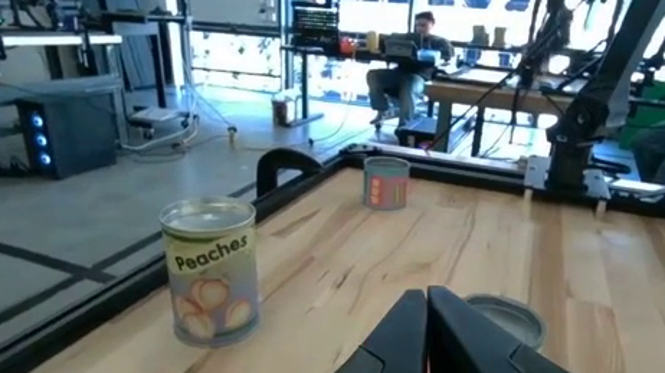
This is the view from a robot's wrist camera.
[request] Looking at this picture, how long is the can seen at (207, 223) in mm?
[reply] 117
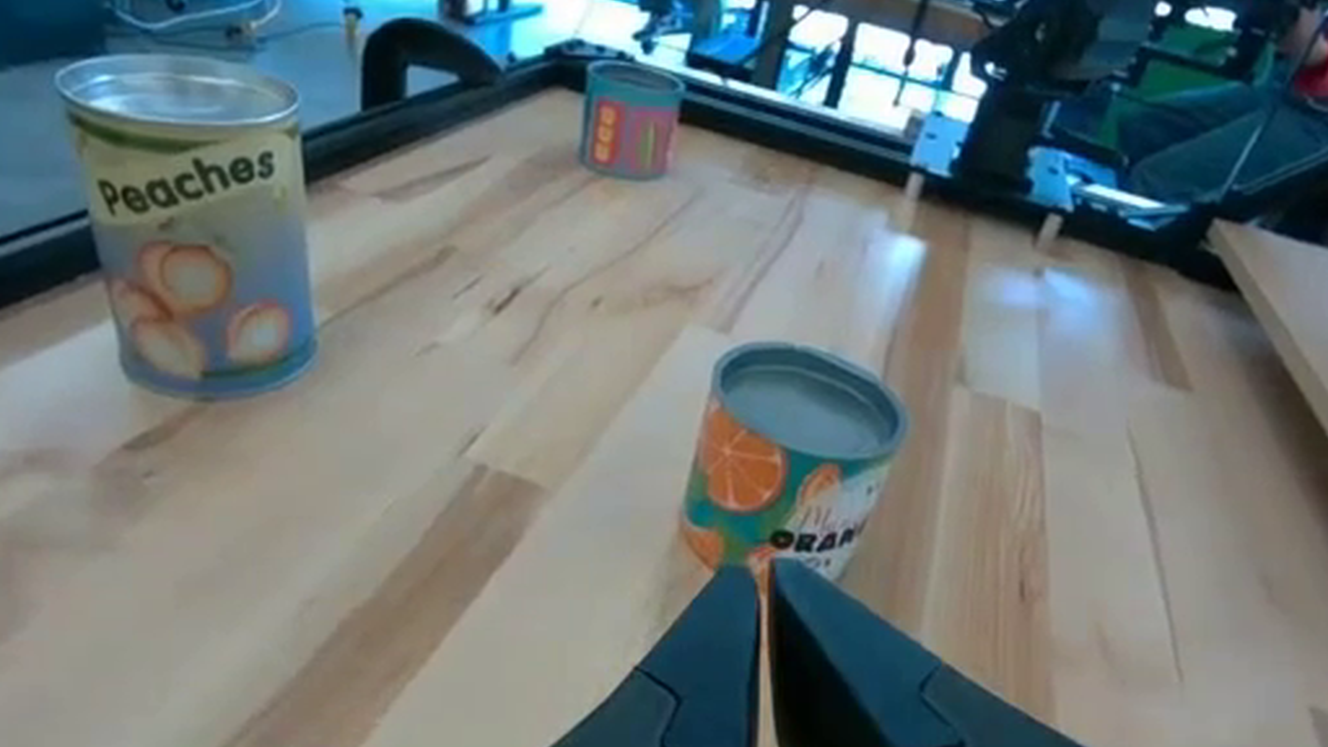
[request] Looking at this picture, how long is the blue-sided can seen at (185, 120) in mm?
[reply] 116
